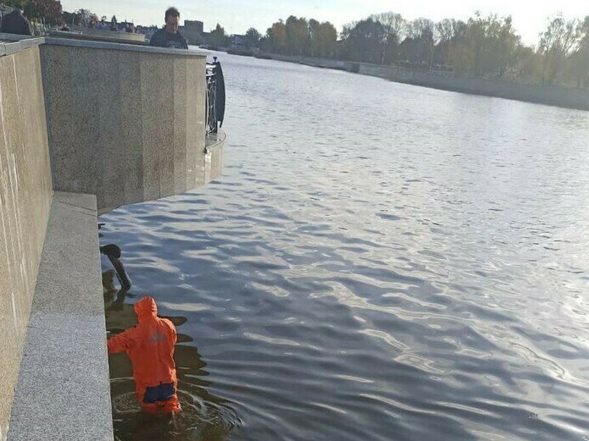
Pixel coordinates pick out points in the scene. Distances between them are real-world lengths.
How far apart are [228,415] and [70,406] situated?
2.66 meters

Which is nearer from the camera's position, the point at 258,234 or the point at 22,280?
the point at 22,280

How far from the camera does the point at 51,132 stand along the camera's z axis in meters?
7.44

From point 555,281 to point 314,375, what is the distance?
18.4ft

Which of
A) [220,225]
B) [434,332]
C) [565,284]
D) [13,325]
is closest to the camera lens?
[13,325]

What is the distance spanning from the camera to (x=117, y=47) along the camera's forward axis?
7.43 m

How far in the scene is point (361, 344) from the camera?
7933 millimetres

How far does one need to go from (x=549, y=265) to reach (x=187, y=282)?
668cm

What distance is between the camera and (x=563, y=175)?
72.9 ft

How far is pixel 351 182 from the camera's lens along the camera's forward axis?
1728 centimetres

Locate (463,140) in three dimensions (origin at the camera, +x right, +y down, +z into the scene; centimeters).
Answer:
(831, -395, 3025)

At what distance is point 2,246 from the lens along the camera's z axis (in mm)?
3466

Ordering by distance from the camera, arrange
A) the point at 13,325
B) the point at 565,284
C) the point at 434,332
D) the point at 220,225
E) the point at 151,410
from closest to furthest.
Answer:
the point at 13,325, the point at 151,410, the point at 434,332, the point at 565,284, the point at 220,225

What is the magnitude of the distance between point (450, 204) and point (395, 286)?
6384 millimetres

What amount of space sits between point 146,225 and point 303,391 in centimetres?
646

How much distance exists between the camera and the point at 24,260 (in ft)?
14.4

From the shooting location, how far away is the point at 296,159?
20228mm

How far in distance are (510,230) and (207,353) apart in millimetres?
8701

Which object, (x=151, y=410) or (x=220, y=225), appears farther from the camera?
(x=220, y=225)

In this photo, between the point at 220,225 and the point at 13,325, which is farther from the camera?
the point at 220,225

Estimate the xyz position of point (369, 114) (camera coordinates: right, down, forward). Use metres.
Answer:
(4.81, -6.84, 39.83)

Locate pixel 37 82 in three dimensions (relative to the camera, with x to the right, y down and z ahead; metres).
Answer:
(-2.76, -1.48, 6.61)

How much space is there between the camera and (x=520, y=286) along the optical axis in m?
10.3
